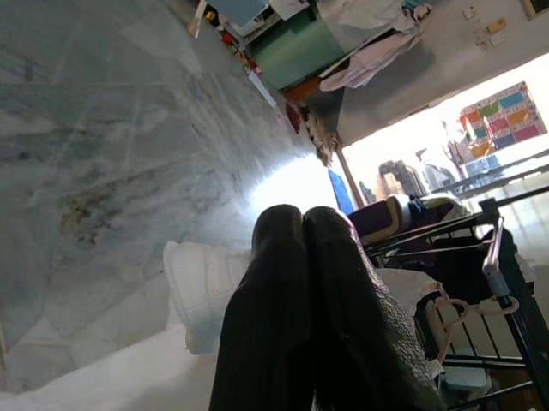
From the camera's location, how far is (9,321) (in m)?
0.68

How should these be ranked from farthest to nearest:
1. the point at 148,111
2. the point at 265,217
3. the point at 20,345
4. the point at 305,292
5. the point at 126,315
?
the point at 148,111 → the point at 126,315 → the point at 20,345 → the point at 265,217 → the point at 305,292

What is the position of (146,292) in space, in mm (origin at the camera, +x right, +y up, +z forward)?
(-365, -246, 950)

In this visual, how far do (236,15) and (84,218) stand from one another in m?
0.69

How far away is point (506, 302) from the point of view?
1.996 ft

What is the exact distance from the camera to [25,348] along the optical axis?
682mm

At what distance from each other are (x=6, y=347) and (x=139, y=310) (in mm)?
299

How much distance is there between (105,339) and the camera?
82.0 cm

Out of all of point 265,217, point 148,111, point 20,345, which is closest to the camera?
point 265,217

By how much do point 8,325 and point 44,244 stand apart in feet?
0.60

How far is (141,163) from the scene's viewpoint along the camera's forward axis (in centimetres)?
107.8

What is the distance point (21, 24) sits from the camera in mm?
897

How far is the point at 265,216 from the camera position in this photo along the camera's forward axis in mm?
88

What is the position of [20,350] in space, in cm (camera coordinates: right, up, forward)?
(-50.9, -29.0, 67.4)

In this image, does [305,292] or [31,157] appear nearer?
[305,292]

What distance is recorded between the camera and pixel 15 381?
0.65 meters

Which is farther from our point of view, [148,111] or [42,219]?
[148,111]

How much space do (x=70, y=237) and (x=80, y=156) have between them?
228 millimetres

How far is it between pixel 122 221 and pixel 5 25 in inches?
22.30

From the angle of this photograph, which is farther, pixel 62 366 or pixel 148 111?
pixel 148 111

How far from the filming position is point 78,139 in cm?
92.4

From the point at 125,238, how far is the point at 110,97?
45.3cm

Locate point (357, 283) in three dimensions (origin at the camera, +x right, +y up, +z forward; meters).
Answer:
(0.015, -0.015, 0.064)
